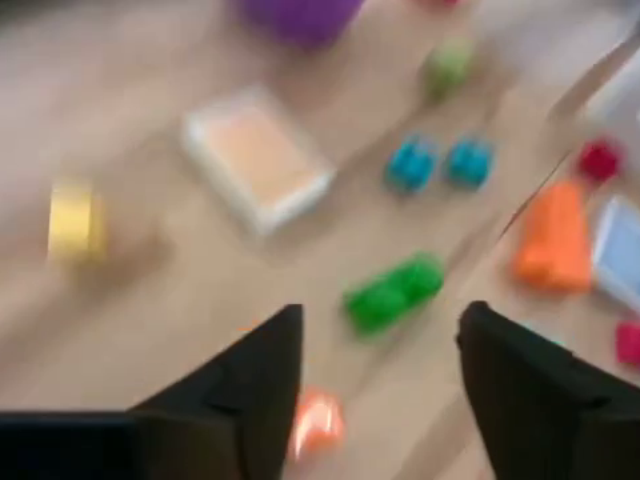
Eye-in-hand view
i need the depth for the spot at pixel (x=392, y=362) From the lens, the spot at pixel (x=392, y=362) is about 0.292 m away.
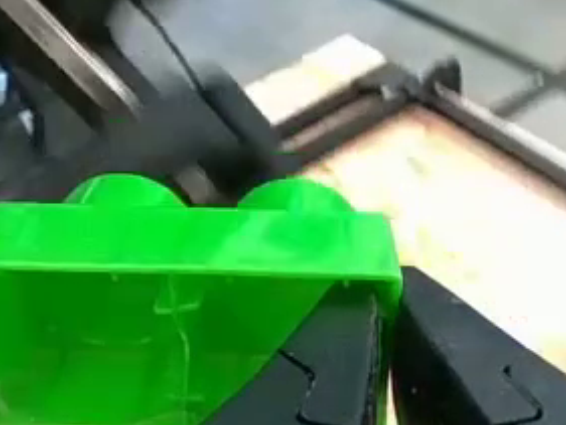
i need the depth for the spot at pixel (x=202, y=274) From the lens, the spot at pixel (x=202, y=274) is about 0.092 m away.
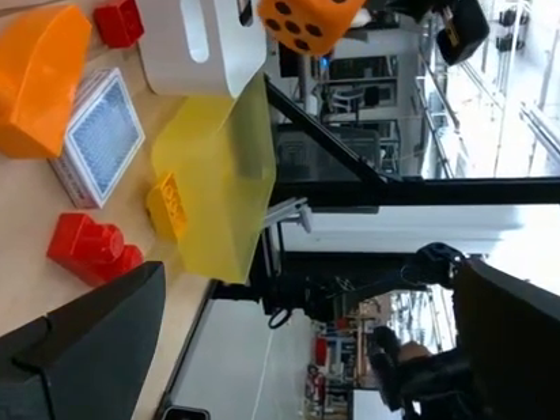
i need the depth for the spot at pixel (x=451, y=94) From the lens, the spot at pixel (x=451, y=94) is about 4.418 m away.
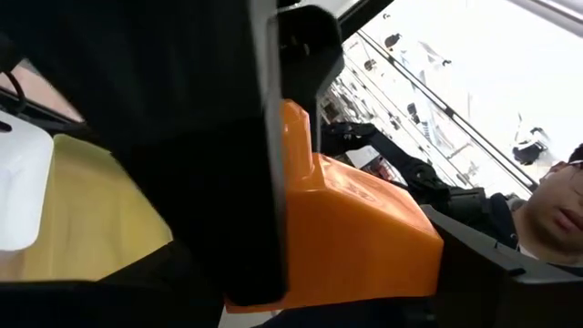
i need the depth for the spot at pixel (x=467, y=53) From the lens, the spot at pixel (x=467, y=53) is about 3.454 m away.
